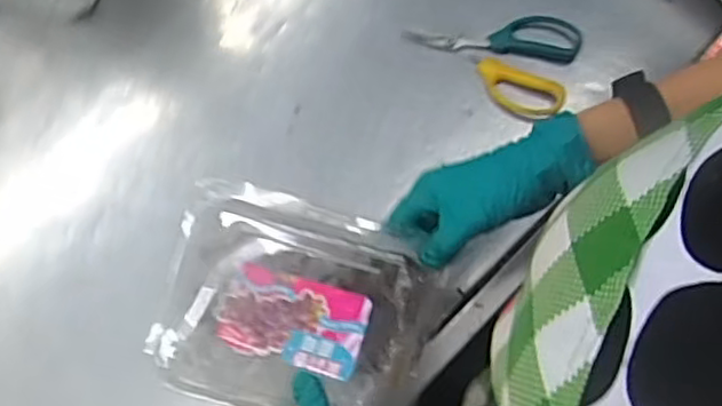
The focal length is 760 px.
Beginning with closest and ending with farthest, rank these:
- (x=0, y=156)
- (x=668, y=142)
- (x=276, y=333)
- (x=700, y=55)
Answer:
(x=668, y=142), (x=276, y=333), (x=700, y=55), (x=0, y=156)

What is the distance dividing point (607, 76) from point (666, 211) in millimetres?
396

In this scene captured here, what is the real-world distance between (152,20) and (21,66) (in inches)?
5.18

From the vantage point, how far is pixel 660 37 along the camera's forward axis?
0.66m

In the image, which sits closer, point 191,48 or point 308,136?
point 308,136

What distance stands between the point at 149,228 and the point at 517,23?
1.226 ft

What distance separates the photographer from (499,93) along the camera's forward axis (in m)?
0.66

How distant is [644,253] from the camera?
287mm

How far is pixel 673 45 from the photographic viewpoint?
654 mm

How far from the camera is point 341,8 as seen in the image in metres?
0.69

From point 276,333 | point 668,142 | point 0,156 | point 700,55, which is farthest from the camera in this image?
point 0,156

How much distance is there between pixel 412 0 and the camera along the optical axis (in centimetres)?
69.9

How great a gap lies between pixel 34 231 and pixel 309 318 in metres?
0.32

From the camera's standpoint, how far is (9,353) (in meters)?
0.65

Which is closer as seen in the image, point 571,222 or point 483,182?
point 571,222

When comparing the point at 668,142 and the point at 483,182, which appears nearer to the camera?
the point at 668,142

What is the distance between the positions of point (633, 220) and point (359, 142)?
39.1cm

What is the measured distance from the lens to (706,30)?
653 mm

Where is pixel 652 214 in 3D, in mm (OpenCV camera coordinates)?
(115, 4, 295)

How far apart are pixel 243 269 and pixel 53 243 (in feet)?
0.83

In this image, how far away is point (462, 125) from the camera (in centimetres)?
66.2

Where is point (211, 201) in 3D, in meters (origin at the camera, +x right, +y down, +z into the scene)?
(-0.104, -0.001, 0.529)

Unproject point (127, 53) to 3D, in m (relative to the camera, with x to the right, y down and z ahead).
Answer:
(-0.231, -0.149, 0.756)
